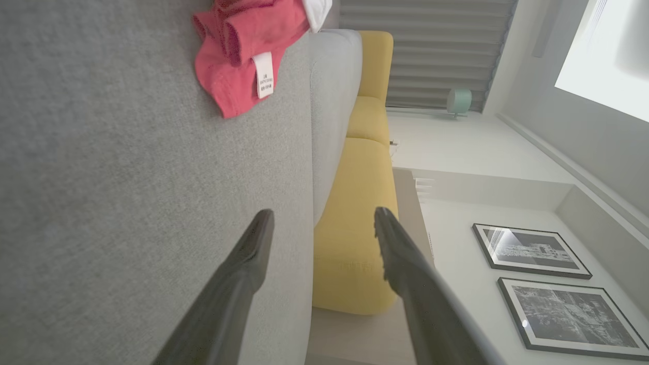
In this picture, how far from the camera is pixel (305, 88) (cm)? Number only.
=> 38.2
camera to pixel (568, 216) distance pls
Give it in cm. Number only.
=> 193.3
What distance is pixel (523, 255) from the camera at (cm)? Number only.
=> 160.8
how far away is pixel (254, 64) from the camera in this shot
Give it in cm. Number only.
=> 18.7
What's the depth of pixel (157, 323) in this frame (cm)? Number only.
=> 14.1
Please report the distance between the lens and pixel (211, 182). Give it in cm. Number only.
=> 16.7
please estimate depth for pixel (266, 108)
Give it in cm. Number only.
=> 23.1
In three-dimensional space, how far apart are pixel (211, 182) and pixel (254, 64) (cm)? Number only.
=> 9.2
